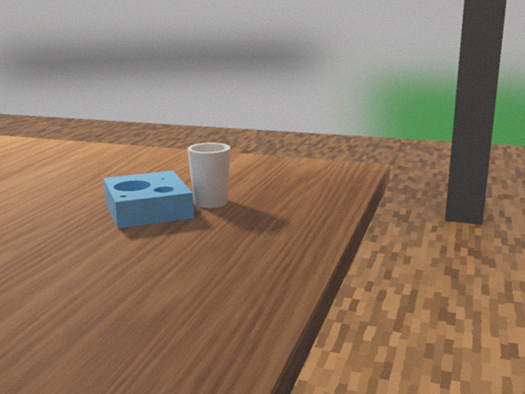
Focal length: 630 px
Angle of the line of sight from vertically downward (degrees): 72
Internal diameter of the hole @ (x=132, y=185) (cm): 4
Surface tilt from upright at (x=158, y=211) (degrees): 0
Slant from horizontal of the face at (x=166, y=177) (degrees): 1
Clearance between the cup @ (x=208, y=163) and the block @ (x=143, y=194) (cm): 1
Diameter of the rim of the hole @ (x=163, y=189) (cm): 2
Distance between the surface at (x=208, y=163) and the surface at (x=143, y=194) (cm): 8
